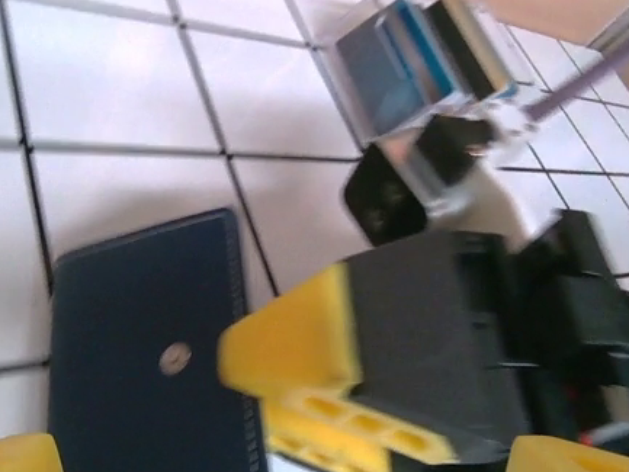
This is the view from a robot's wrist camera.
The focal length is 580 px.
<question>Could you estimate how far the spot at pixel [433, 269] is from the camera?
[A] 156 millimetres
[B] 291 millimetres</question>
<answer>A</answer>
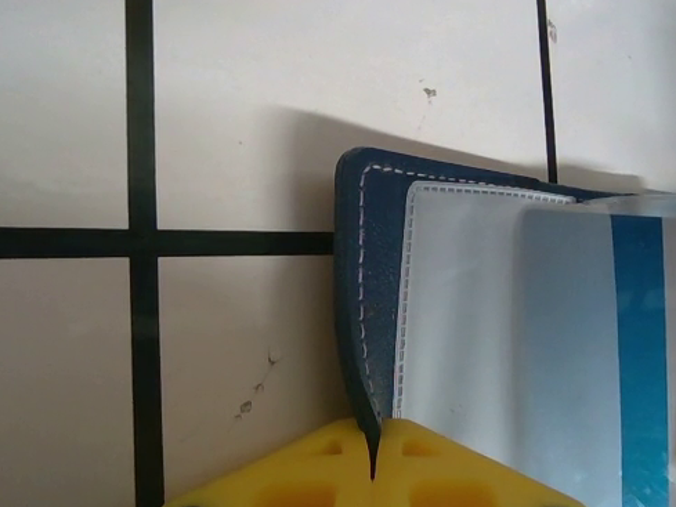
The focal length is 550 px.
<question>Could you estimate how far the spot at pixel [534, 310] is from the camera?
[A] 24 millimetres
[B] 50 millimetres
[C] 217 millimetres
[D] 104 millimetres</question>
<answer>D</answer>
